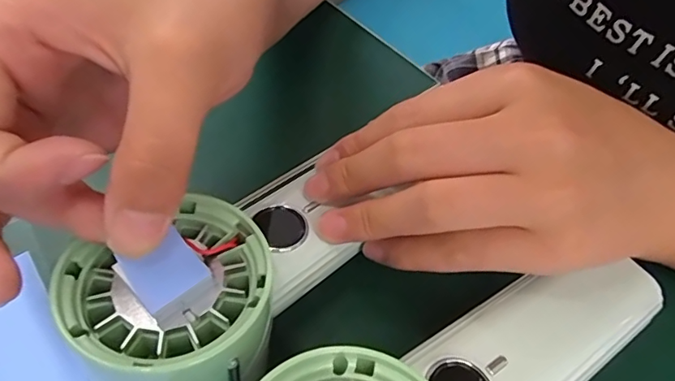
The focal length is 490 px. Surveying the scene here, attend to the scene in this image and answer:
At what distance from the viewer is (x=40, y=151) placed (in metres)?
0.12

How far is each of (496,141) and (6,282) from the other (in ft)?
0.52

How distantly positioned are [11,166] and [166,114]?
0.130 feet

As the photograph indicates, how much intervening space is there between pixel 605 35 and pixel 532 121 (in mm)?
110

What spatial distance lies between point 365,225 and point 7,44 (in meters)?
0.12

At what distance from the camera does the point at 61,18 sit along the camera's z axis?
129 mm

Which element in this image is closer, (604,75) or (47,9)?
(47,9)

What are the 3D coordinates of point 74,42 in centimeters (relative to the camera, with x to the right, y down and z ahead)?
(-7.2, -4.0, 13.3)

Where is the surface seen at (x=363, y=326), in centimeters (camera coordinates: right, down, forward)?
(1.1, 6.0, 21.3)

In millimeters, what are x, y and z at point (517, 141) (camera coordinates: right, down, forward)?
(58, -16, 158)

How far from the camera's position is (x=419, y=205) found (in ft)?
0.52

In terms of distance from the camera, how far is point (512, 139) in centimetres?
15.8

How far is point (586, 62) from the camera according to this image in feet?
0.82

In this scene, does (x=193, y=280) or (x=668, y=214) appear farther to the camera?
(x=668, y=214)

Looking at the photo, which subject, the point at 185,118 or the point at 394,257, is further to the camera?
the point at 394,257

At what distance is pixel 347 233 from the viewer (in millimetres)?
179

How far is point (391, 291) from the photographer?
8.57 inches

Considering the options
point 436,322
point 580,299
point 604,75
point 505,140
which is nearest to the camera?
point 505,140

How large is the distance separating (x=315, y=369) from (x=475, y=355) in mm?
57

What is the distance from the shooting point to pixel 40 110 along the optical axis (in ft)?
0.48

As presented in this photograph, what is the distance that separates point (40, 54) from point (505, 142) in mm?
138

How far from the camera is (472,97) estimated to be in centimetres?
17.3

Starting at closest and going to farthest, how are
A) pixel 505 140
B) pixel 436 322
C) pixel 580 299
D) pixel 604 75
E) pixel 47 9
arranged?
pixel 47 9 → pixel 505 140 → pixel 580 299 → pixel 436 322 → pixel 604 75
